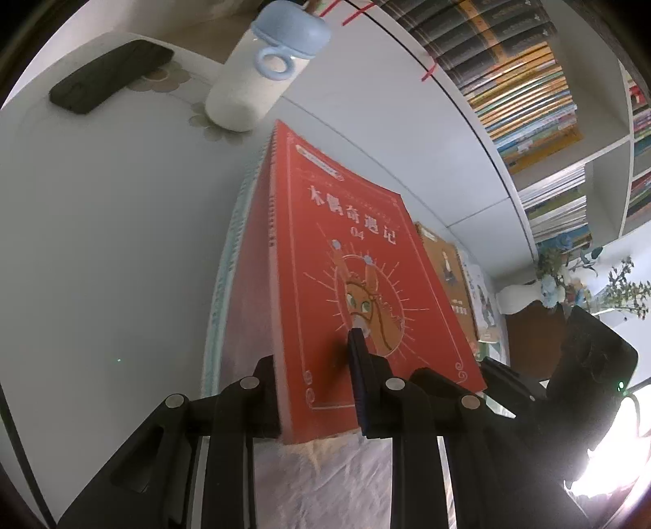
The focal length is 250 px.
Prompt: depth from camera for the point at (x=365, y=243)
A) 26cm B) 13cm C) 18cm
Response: C

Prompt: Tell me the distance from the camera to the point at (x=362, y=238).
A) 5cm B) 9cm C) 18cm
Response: C

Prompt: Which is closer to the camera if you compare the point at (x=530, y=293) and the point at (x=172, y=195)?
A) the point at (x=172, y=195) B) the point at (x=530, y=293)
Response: A

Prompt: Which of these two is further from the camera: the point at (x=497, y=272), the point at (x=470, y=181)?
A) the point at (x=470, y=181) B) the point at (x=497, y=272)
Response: B

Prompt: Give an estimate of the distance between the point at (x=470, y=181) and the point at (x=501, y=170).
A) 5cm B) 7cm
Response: B

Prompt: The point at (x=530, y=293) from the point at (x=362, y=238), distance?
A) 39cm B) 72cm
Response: B

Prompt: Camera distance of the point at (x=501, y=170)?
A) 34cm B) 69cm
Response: A

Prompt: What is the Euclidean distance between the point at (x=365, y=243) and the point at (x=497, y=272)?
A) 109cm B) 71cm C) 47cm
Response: B

